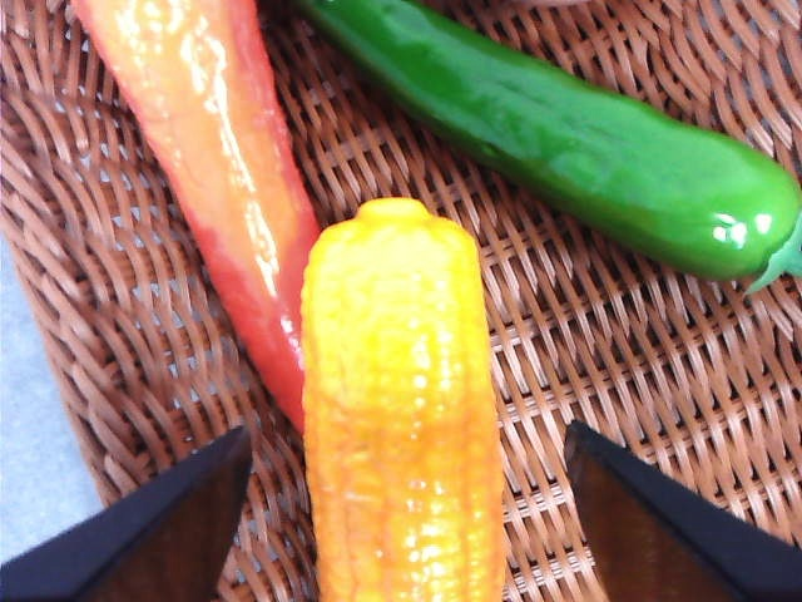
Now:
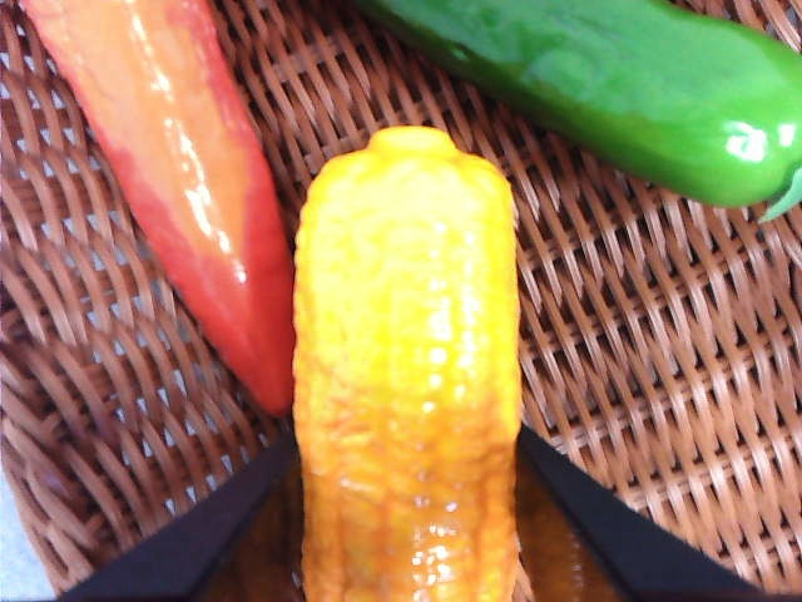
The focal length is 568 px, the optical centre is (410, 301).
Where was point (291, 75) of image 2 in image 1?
[341, 161]
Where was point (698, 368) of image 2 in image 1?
[697, 418]
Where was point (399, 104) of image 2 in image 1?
[433, 186]
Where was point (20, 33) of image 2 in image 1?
[116, 126]
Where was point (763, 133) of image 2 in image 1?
[743, 223]
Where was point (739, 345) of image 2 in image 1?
[733, 398]
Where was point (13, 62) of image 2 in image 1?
[111, 150]
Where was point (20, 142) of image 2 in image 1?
[117, 219]
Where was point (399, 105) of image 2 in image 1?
[433, 187]
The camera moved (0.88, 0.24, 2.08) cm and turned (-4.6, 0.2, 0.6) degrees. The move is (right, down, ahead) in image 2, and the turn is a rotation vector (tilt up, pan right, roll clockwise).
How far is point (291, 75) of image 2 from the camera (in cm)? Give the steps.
Same point in image 1: (341, 161)
Lens distortion: small
Without the rotation = (341, 161) rotated by (4.6, -0.2, -0.6) degrees = (336, 112)
Parallax in x = 336 - 291 = 45 px
Pixels from centre = 336 - 410 = -74 px
Depth = (focal length * move right - pixels from centre * move ahead) / parallax = (568 * 0.88 - (-74) * 2.08) / 45 = (499.84 - (-153.92)) / 45 = 653.76 / 45 = 14.5 cm
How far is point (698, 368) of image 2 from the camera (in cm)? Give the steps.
Same point in image 1: (697, 418)
Lens distortion: small
Without the rotation = (697, 418) rotated by (4.6, -0.2, -0.6) degrees = (692, 368)
Parallax in x = 692 - 698 = -6 px, too small to triangulate
Depth ≈ 14.2 cm
